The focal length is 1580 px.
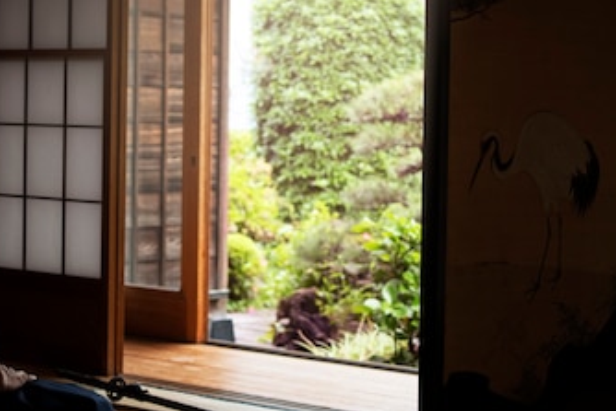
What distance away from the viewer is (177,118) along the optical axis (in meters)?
7.48

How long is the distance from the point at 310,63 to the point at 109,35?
19.3 ft

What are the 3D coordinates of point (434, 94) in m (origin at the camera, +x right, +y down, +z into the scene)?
(0.29, -0.25, 3.64)

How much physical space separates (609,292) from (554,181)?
429mm

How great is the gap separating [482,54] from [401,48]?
8016mm

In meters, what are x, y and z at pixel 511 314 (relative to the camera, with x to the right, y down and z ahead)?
(0.51, 0.27, 3.95)

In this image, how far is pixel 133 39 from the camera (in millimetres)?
7579

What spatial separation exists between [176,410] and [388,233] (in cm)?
372

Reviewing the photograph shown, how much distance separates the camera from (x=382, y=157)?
37.1ft

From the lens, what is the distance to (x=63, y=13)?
20.6ft

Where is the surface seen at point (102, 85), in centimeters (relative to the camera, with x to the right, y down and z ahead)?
(-79, -46, 612)

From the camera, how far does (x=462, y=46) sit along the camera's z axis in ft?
12.3

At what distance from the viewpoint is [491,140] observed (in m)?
3.84

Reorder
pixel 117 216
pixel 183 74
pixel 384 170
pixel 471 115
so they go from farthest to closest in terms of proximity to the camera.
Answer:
1. pixel 384 170
2. pixel 183 74
3. pixel 117 216
4. pixel 471 115

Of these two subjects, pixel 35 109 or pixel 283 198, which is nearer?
pixel 35 109

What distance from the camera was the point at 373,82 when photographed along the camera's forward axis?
38.3 feet

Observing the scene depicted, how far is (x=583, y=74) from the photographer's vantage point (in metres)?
4.17

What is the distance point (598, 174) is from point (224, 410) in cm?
162

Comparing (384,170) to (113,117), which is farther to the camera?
(384,170)

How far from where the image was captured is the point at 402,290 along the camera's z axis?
8.30m

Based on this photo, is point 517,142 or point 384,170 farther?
point 384,170

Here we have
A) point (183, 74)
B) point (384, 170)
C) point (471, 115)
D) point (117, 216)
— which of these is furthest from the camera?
point (384, 170)

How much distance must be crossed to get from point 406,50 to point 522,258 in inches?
312
